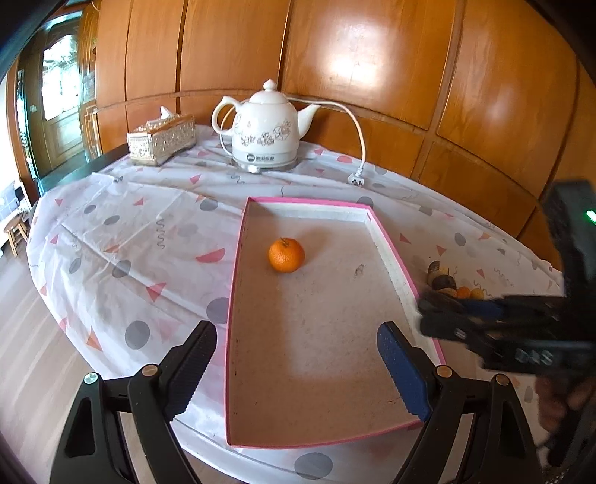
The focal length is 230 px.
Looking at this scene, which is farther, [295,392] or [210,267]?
[210,267]

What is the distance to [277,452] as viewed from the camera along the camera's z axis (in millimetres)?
134

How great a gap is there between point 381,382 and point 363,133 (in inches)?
20.38

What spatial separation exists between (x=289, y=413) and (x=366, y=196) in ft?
1.158

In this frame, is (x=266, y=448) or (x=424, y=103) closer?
(x=266, y=448)

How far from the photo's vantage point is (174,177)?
41.0 cm

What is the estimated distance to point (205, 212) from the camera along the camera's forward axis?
0.329 metres

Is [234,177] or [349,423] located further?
[234,177]

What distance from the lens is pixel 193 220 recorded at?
0.314 meters

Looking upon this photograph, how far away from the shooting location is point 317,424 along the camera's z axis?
14.7 cm

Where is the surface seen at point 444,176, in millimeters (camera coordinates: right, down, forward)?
(368, -206, 453)

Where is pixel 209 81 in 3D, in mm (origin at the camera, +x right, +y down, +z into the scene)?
(-260, -533, 493)

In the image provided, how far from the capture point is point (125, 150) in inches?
21.69

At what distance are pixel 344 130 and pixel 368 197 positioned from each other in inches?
8.98

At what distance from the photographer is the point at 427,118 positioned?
385 millimetres

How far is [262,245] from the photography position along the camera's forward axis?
0.940ft

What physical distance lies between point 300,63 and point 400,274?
1.734ft
